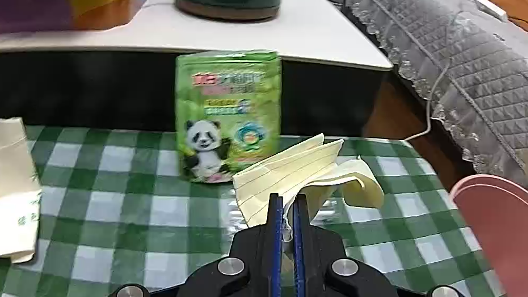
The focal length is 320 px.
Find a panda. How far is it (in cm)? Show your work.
Position in the image: (202, 134)
Endpoints: (207, 179), (208, 120)
Size in the image = √((208 − 207)² + (179 − 120)²) = 59 px
Real size ≈ 5.3 cm
Depth = focal length × real size ÷ size in the image = 320 × 5.3 ÷ 59 = 28.7 cm
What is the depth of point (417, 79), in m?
1.075
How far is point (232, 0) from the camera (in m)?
0.345
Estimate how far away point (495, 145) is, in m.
0.727
